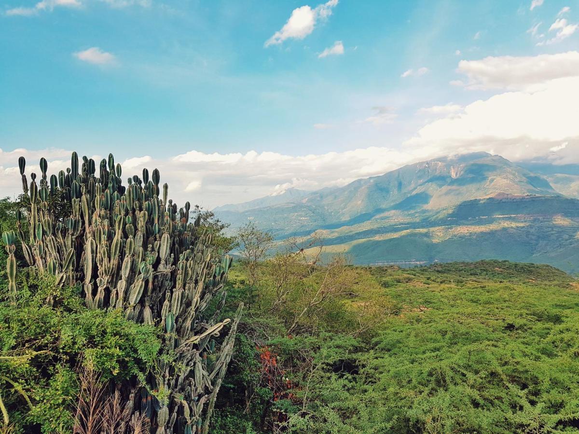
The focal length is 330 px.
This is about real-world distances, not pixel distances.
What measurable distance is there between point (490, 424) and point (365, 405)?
3.06 meters

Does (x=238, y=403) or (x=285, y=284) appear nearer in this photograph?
(x=238, y=403)

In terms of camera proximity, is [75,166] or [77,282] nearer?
[77,282]

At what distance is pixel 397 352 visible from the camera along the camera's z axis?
1224 centimetres

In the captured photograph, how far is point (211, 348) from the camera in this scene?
809cm

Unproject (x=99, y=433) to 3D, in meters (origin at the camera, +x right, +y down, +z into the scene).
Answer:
(-3.50, 3.98, 5.98)

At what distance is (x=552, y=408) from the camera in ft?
26.3

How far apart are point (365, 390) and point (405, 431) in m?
2.67

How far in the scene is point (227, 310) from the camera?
12.7 metres

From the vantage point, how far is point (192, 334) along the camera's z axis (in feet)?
24.5

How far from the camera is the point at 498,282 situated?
34500 millimetres

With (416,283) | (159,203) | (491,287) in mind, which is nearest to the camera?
(159,203)

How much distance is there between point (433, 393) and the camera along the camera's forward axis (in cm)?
928

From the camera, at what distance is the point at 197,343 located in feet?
24.0

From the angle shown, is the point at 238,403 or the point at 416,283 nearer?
the point at 238,403

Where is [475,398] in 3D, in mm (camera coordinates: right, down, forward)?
(4940, 4812, 8609)

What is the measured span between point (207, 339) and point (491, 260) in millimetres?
67430

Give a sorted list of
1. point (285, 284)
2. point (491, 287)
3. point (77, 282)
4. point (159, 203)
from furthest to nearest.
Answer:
point (491, 287) → point (285, 284) → point (159, 203) → point (77, 282)

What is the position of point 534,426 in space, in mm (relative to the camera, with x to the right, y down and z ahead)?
(5262, 4495, 6984)

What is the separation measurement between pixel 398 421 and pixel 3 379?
27.7ft

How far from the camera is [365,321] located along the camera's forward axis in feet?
49.0

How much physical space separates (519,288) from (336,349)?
21.4 m

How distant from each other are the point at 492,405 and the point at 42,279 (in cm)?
1133
